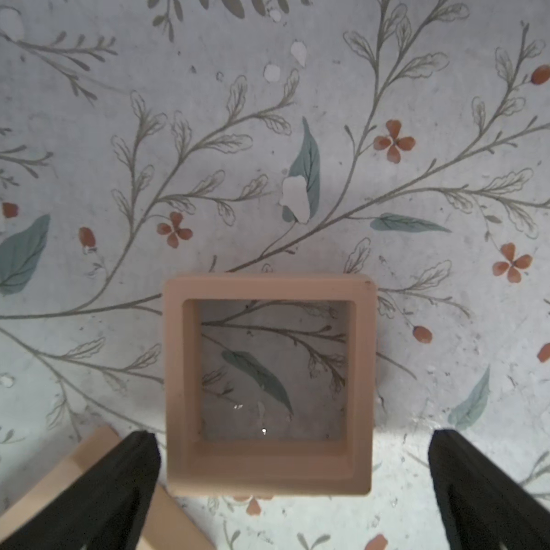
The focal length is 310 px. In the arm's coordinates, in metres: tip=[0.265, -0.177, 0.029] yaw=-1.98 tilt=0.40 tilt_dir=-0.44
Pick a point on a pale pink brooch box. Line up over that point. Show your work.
Pale pink brooch box: at (268, 381)
Going straight down, the gripper lands at: (301, 409)
Error right in the image ~ -0.012 m
Error up in the image ~ 0.010 m
Image right, in the arm's axes = (cos(yaw), sin(yaw)) = (cos(-1.98), sin(-1.98)) = (-0.398, -0.917)
Image up, in the arm's axes = (-sin(yaw), cos(yaw)) = (0.917, -0.398)
Move = error right * image right + error up * image up = -0.012 * (-0.398, -0.917) + 0.010 * (0.917, -0.398) = (0.014, 0.007) m
Target = tip + move = (0.265, -0.177) + (0.014, 0.007) = (0.279, -0.170) m
Distance to move = sqrt(0.014**2 + 0.007**2) = 0.016 m
Lined up to begin with (within 0.02 m)? 0.016 < 0.02, so yes
